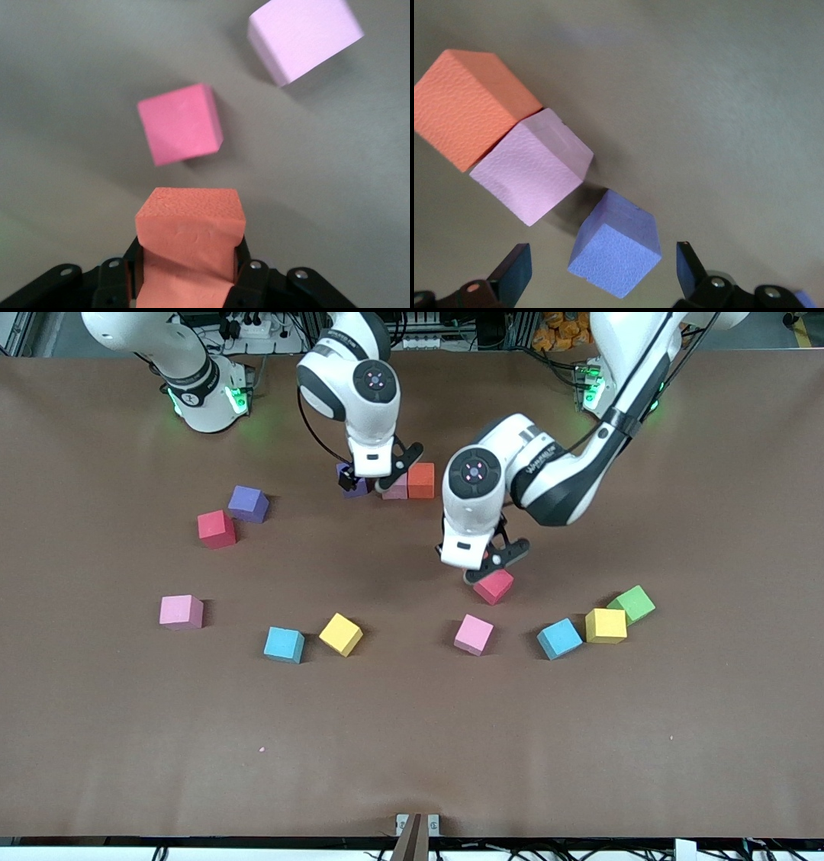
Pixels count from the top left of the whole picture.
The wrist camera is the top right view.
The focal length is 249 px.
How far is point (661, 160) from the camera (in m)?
0.237
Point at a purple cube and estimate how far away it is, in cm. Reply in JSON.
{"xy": [616, 247], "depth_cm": 19.8}
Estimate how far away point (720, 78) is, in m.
0.210
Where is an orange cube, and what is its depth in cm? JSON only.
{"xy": [468, 106], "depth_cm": 16.1}
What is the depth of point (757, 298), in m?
0.095
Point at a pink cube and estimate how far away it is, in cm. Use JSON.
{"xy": [532, 170], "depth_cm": 17.4}
